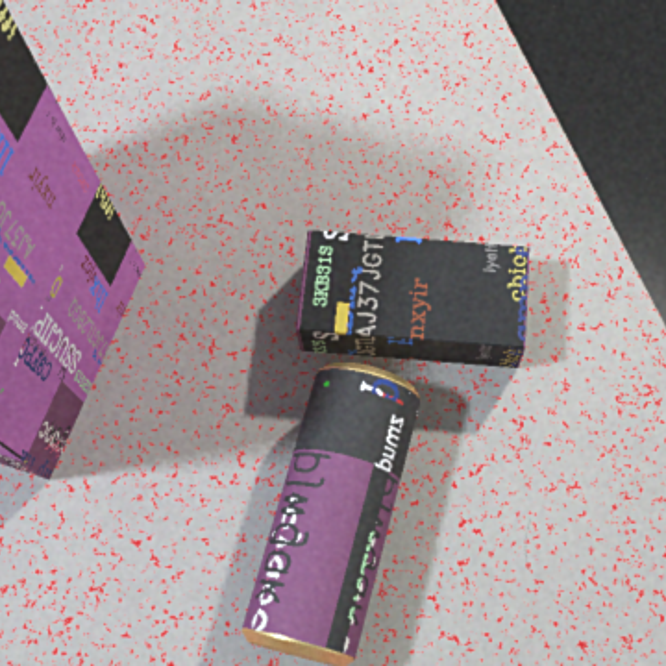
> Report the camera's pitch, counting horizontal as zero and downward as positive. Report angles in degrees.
70
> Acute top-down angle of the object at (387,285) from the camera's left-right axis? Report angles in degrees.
6
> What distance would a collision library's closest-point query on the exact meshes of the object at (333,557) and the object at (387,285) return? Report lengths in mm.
17
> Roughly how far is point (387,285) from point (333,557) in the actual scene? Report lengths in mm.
141
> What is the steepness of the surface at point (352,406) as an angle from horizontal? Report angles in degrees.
5
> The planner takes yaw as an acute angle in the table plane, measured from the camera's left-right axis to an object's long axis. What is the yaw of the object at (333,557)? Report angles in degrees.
75
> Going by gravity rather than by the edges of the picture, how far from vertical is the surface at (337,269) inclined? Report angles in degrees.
90
